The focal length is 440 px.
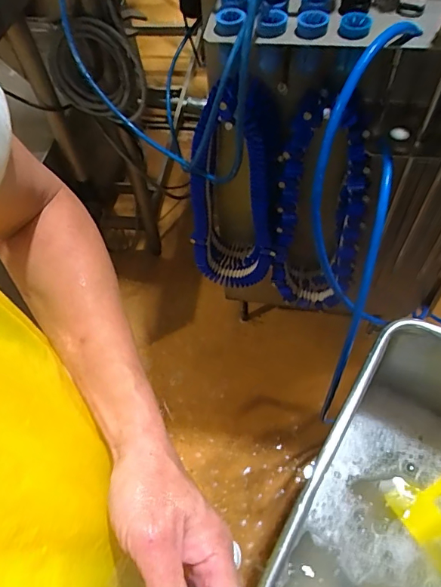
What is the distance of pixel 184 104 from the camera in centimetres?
209.6

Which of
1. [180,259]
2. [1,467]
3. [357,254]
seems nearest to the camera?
[1,467]

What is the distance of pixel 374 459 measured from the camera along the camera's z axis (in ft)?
2.887

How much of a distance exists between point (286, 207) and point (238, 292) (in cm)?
48.1

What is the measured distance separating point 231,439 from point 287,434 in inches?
6.66

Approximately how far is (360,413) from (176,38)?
2254 mm

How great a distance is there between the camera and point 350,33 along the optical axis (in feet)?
1.656

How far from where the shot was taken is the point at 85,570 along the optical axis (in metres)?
0.269

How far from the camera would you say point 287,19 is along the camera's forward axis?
52.6cm

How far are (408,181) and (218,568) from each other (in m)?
0.643

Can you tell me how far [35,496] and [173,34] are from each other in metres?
2.624

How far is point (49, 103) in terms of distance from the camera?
1.092 m

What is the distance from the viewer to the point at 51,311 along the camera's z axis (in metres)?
0.355

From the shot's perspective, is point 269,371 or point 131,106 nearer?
point 131,106

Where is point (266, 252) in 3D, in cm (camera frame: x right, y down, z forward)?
(9.8, -8.7, 91.9)

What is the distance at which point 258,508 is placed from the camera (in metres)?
1.181

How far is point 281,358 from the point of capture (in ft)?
4.739

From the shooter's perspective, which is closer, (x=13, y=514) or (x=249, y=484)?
(x=13, y=514)

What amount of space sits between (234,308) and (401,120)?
0.924 m

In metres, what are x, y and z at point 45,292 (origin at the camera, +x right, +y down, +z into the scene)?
(-0.143, -0.001, 0.356)

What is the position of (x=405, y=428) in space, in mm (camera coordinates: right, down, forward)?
(394, 288, 929)

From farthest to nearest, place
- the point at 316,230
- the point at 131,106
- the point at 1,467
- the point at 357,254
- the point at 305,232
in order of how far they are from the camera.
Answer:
the point at 131,106, the point at 305,232, the point at 357,254, the point at 316,230, the point at 1,467
